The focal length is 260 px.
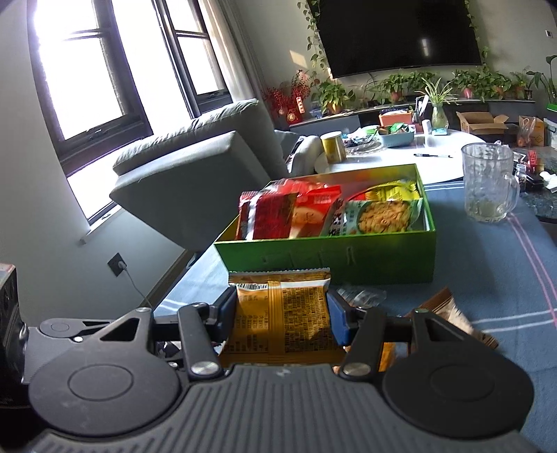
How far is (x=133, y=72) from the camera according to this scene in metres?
1.236

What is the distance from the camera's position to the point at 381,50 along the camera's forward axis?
72.62 inches

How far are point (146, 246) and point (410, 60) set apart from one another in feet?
8.576

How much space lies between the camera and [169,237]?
3.217ft

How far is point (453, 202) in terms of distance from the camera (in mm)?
357

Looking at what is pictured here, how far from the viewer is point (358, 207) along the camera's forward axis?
0.329 meters

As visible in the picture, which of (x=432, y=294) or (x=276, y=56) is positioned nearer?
(x=432, y=294)

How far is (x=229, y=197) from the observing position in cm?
71.1

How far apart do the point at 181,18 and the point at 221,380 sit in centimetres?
263.8

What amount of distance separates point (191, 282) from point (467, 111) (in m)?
2.561

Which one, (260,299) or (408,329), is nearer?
(408,329)

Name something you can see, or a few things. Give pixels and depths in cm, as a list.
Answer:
- white round table [400, 153]: 88.7 cm
- brown pack [453, 314]: 18.7 cm
- orange snack pack [282, 317]: 11.8 cm

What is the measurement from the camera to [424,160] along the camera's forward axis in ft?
2.547

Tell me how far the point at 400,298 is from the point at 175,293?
32.7 cm

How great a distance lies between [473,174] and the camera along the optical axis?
0.890ft

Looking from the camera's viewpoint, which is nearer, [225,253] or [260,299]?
[260,299]

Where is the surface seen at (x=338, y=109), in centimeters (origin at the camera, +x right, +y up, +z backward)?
(53.2, 112.7, -216.1)

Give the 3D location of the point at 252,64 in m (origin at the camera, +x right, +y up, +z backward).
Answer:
(-0.283, 1.628, -2.148)
